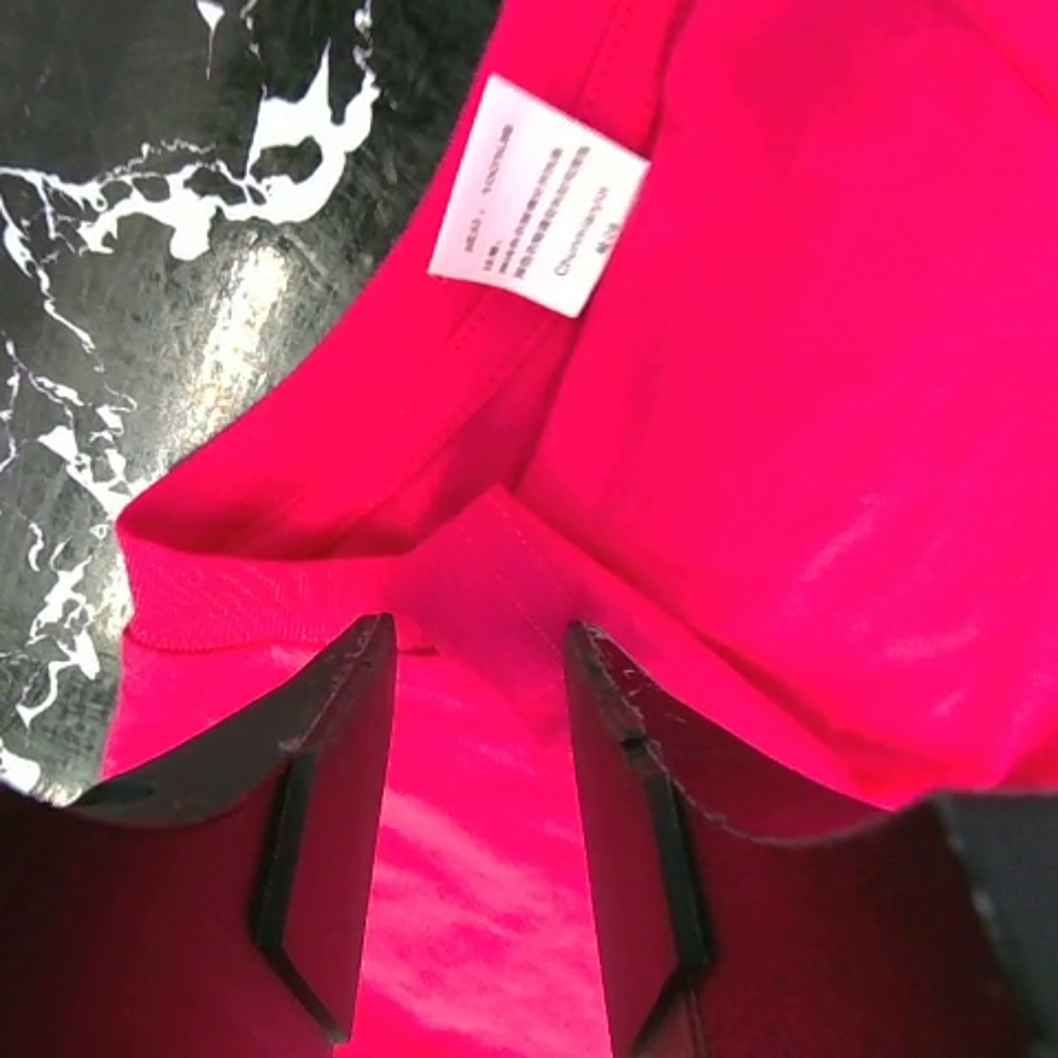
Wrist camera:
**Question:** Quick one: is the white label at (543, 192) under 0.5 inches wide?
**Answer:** no

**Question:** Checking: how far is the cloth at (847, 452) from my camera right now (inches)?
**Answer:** 5.9 inches

